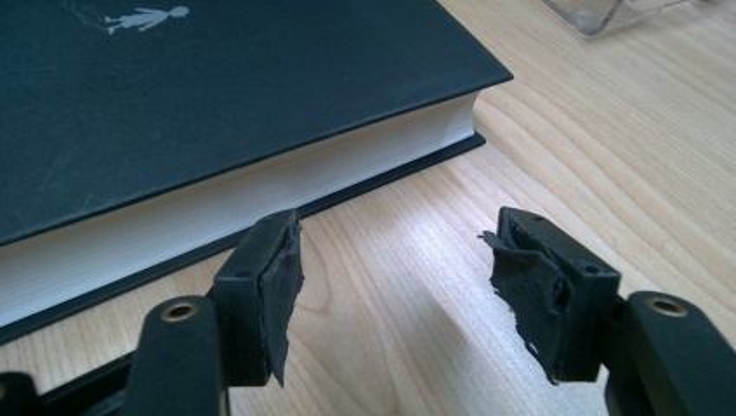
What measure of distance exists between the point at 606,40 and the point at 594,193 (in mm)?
113

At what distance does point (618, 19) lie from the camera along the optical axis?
0.220m

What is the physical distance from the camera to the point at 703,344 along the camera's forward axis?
0.181ft

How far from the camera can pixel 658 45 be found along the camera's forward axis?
0.691 feet

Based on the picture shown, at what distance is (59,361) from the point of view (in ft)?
0.350

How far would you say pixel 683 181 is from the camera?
0.159 metres

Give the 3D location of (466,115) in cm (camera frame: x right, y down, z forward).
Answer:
(3.9, -3.6, 14.8)

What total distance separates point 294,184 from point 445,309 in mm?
66

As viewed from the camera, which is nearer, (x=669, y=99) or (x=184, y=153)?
(x=184, y=153)

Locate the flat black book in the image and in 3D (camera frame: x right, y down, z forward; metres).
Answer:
(216, 104), at (-0.045, -0.031, 0.112)

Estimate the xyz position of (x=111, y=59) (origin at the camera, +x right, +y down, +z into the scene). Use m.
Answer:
(-0.081, -0.047, 0.118)

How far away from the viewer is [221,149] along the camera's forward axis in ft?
0.338

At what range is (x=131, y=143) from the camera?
0.102 m

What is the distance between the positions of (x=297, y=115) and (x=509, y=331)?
0.095 m

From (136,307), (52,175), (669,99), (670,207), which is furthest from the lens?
(669,99)

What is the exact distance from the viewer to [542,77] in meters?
0.189

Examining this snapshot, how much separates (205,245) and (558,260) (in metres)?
0.107

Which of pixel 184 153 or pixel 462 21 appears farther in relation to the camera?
pixel 462 21
